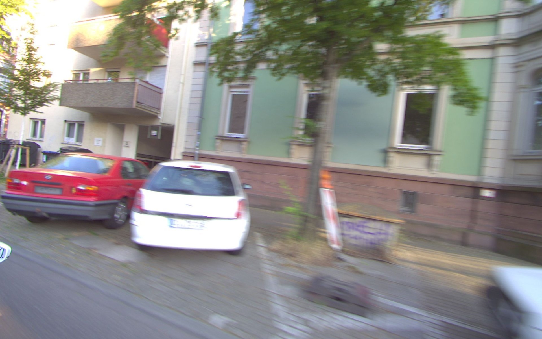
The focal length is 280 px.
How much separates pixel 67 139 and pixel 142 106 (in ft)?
24.0

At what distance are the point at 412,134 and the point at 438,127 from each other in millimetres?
7064

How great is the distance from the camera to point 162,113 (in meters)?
12.9

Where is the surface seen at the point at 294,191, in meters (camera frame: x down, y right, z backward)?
(0.52, 0.82, -10.15)

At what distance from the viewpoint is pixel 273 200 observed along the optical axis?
10.3 m

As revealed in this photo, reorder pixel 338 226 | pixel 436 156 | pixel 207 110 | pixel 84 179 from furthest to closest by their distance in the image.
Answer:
1. pixel 207 110
2. pixel 436 156
3. pixel 338 226
4. pixel 84 179

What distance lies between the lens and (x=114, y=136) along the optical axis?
14823mm

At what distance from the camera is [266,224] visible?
7684 millimetres

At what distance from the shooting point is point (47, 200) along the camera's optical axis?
4.53 meters

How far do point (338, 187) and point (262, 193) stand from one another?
2.86 m

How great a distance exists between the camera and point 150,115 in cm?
1277

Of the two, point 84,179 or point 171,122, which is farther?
point 171,122

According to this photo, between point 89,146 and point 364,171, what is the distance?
1406 centimetres

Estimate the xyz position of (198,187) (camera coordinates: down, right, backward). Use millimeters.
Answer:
(154, -1114, -4228)

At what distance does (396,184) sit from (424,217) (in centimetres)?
122

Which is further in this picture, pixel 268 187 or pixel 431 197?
pixel 268 187

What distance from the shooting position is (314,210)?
5.31 metres

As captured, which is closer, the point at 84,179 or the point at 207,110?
the point at 84,179

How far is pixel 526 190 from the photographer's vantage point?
23.1ft

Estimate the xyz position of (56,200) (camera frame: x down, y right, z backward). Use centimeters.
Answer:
(37, -353, -454)

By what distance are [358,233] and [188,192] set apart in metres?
3.53

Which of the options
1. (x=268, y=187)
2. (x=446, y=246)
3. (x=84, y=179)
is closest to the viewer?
(x=84, y=179)

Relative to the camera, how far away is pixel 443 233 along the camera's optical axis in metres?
8.03
